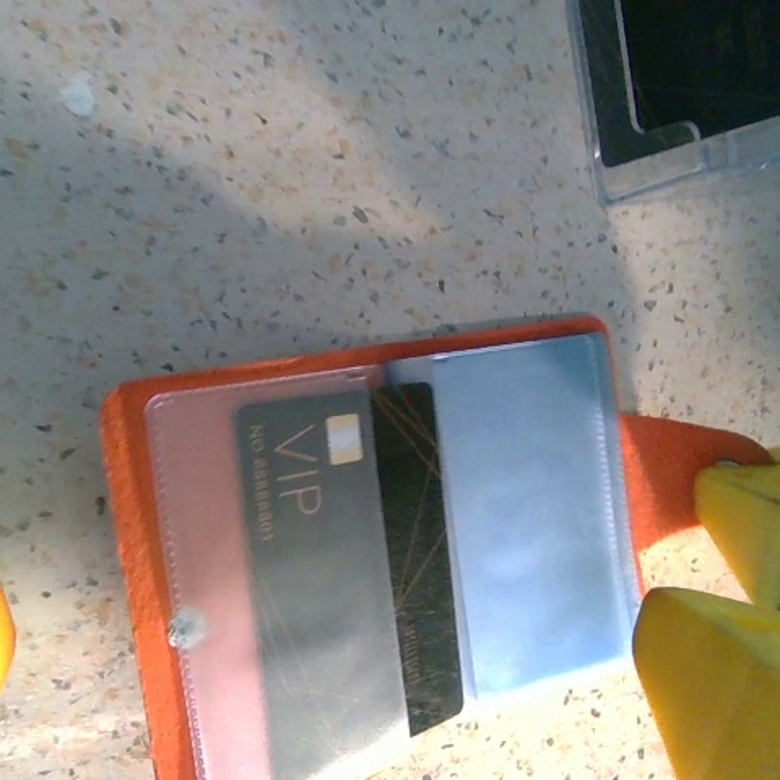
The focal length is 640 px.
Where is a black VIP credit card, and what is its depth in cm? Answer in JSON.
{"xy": [403, 407], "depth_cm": 15.6}
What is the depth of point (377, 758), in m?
0.154
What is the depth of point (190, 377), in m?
0.141
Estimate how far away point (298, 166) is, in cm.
16.1
